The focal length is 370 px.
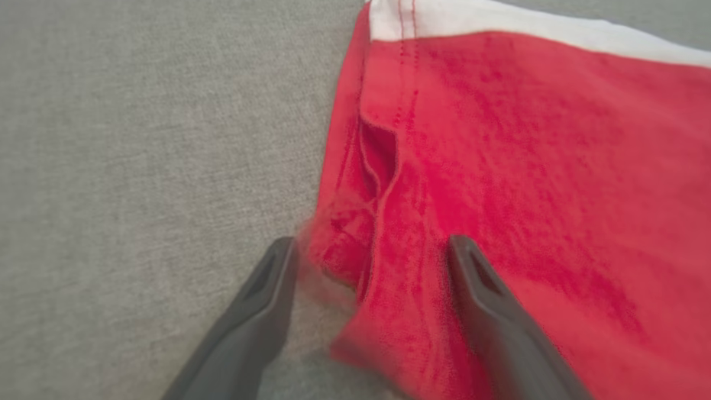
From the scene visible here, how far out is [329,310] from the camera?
9.3 centimetres

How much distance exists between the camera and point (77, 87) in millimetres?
123

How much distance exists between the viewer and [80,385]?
3.07 inches

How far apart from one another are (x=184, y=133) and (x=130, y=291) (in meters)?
0.050

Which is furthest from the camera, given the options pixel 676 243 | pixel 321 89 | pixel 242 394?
pixel 321 89

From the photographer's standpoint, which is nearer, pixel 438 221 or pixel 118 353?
pixel 118 353

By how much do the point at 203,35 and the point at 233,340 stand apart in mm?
120

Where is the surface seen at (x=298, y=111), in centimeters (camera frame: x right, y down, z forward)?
(-1.9, -2.9, 12.8)

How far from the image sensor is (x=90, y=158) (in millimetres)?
109

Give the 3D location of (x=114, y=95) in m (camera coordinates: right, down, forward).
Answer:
(-0.076, -0.033, 0.123)

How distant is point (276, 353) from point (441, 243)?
0.162 feet

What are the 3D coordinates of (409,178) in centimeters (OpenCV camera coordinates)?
(1.6, -0.6, 10.6)

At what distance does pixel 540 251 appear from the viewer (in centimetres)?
9.9

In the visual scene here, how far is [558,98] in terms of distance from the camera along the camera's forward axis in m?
0.124

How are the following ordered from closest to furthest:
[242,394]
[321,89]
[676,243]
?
[242,394], [676,243], [321,89]

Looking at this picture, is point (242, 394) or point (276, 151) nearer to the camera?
point (242, 394)

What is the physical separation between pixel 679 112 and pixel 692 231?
5.0 cm

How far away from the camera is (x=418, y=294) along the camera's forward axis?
8.8 centimetres

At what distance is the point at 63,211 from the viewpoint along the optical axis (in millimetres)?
99

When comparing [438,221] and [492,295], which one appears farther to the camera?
[438,221]

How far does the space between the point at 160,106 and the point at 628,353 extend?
14.9 centimetres

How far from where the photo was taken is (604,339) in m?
0.085

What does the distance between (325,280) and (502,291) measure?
43mm
